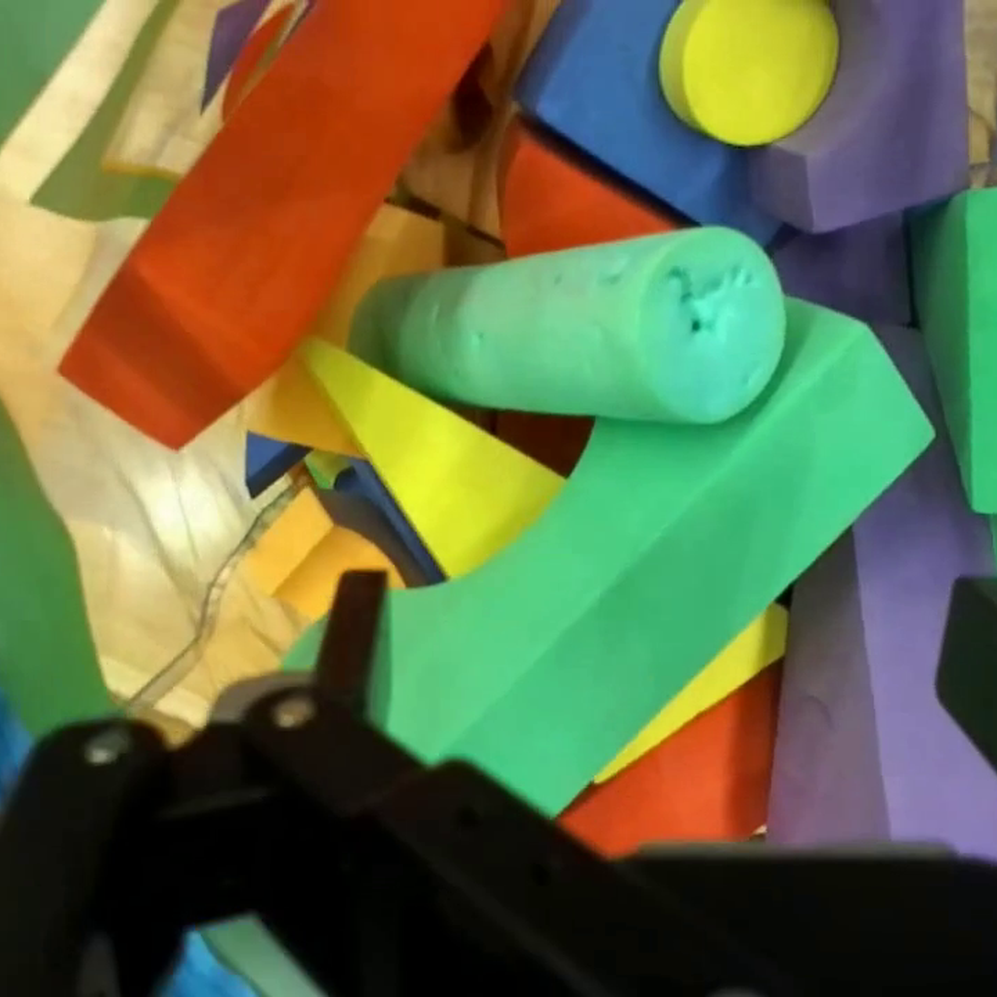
<question>Someone facing the camera is told to glance toward the long purple block at (886,777). With 12 o'clock straight ahead, should they glance nearer 3 o'clock or 9 o'clock?
Options: 9 o'clock | 3 o'clock</question>
<answer>9 o'clock</answer>
<question>Working up from the photo's lower edge, would the long purple block at (886,777) be met sooner than the green cylinder at (622,330)?
Options: no | yes</question>
<answer>yes</answer>
<question>If the wrist rolled 180 degrees so the camera is upside down, would the green cylinder at (622,330) show up to the right or left of the long purple block at (886,777)?
Options: left | right</question>
<answer>right</answer>
